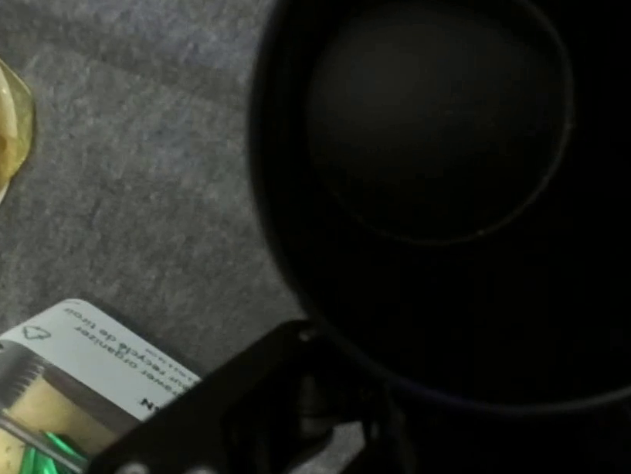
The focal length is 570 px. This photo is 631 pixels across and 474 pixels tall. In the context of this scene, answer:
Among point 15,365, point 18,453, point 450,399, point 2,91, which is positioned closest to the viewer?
point 450,399

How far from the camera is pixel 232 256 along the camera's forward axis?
0.660ft

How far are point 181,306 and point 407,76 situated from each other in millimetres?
114

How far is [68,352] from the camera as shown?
18.9cm

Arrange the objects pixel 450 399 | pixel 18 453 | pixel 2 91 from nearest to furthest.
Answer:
pixel 450 399 → pixel 18 453 → pixel 2 91

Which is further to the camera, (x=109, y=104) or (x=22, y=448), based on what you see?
(x=109, y=104)

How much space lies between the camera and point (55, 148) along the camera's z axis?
0.644 ft

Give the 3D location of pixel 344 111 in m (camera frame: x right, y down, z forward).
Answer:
(0.008, -0.036, 0.163)

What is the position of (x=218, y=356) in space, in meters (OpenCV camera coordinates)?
(-0.036, 0.045, 0.213)

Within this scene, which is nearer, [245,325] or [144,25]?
[144,25]

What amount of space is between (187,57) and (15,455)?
123 millimetres

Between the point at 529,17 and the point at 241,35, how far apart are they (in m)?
0.086

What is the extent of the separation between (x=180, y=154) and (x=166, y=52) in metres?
0.033

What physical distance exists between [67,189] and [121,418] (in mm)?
81

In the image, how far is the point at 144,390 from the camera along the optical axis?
19.6 cm

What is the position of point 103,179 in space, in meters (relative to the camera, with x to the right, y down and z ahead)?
(-0.073, -0.020, 0.198)

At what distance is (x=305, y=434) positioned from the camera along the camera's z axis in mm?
121

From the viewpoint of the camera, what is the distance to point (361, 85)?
161mm

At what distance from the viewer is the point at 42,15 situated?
184 mm

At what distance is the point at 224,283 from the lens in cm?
20.4

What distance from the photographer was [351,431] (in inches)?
8.37

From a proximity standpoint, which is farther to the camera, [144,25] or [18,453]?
[144,25]

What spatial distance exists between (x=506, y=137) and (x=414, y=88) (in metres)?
0.030
